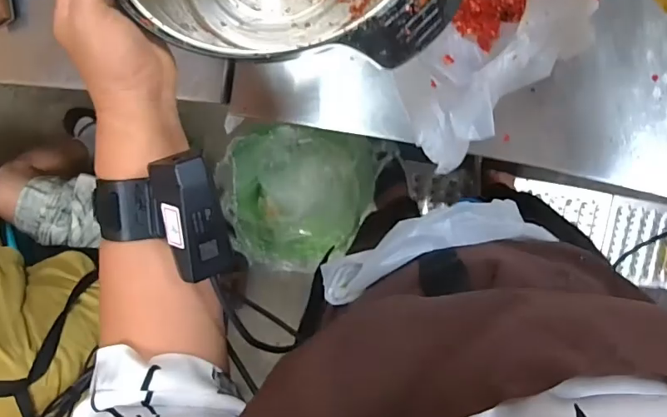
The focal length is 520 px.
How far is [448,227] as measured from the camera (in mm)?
430

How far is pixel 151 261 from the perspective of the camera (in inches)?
11.75

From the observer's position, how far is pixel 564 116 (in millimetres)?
474

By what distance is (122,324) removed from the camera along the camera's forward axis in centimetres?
30.3

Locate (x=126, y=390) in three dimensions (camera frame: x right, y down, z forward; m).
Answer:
(-0.126, 0.108, 0.277)

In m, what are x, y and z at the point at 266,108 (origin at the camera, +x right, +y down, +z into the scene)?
(-0.075, -0.111, 0.564)

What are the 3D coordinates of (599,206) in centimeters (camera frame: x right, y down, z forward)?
(75.2, -0.6, 131.6)

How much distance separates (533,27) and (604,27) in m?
0.15

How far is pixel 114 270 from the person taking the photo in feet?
0.98

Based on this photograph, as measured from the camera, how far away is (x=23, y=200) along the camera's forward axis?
2.896ft

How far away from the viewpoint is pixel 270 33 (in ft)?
1.50

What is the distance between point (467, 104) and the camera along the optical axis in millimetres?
354

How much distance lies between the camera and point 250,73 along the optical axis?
1.741 ft
